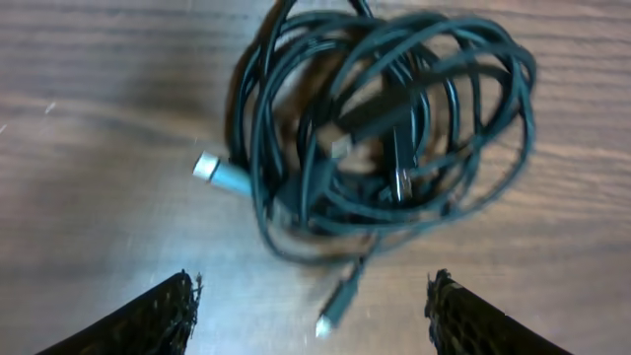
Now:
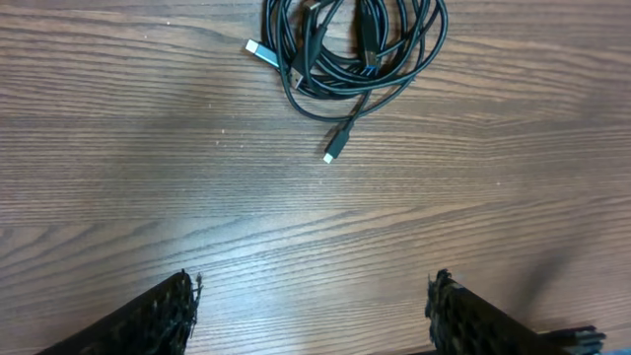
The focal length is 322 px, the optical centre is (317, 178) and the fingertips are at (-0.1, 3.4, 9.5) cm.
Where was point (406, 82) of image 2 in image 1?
[448, 212]
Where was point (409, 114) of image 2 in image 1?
[439, 243]
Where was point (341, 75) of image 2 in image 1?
[352, 205]
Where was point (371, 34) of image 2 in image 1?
[406, 142]
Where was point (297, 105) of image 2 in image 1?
[280, 249]
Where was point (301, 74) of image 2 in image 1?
[292, 213]
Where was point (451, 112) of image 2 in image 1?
[493, 239]
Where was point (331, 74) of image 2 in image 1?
[339, 204]
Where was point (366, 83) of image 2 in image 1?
[388, 218]
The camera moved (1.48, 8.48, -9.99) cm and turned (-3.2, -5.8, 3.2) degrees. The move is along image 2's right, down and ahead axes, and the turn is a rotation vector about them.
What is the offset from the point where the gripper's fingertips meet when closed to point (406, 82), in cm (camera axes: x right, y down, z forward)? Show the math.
Match in image 1: (448, 212)
Lens distortion: small
Corrected for the turn = (448, 212) rotated by (3.2, 5.8, -3.2) degrees = (488, 186)
Parallax in y = 186 - 82 = 104 px
Pixels from centre = 186 - 178 = 8 px
Depth = (focal length · move down - pixels from centre · move ahead) / parallax = (322 · 8.48 - 8 · (-9.99)) / 104 = (2730.56 - (-79.92)) / 104 = 2810.48 / 104 = 27.0 cm
Right of the camera = (x - centre x) · depth / focal length = (406 - 317) · 27.0 / 322 = 7.5 cm
Down from the camera = (y - centre y) · depth / focal length = (82 - 178) · 27.0 / 322 = -8.0 cm
From the fingertips = (right, down, depth) - fingertips = (7.5, -8.0, 27.0) - (-0.1, 3.4, 9.5) = (7.6, -11.4, 17.5) cm
Would the fingertips close on that exact spot? no
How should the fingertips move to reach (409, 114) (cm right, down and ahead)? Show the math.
Match in image 1: (439, 243)
Lens distortion: small
Corrected for the turn = (439, 243) rotated by (3.2, 5.8, -3.2) degrees = (480, 219)
Parallax in y = 219 - 114 = 105 px
Pixels from centre = 219 - 178 = 41 px
Depth = (focal length · move down - pixels from centre · move ahead) / parallax = (322 · 8.48 - 41 · (-9.99)) / 105 = (2730.56 - (-409.59)) / 105 = 3140.15 / 105 = 29.9 cm
Right of the camera = (x - centre x) · depth / focal length = (409 - 317) · 29.9 / 322 = 8.5 cm
Down from the camera = (y - centre y) · depth / focal length = (114 - 178) · 29.9 / 322 = -5.9 cm
From the fingertips = (right, down, depth) - fingertips = (8.5, -5.9, 29.9) - (-0.1, 3.4, 9.5) = (8.6, -9.3, 20.4) cm
Would the fingertips close on that exact spot? no
